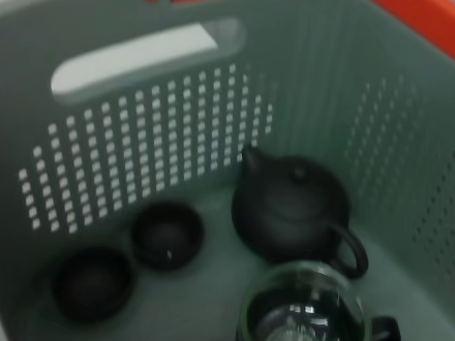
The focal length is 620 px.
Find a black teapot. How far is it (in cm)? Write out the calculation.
Location: (291, 206)
Opposite edges: (234, 198), (347, 221)
Span in the image = sqrt((347 - 234)^2 + (221 - 198)^2) = 115 px
True span: about 7.8 cm
Distance from the camera = focal length * true span / span in the image = 620 * 7.8 / 115 = 42.1 cm
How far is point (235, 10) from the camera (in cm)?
35.0
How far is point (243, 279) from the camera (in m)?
0.412
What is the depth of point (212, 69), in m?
0.370
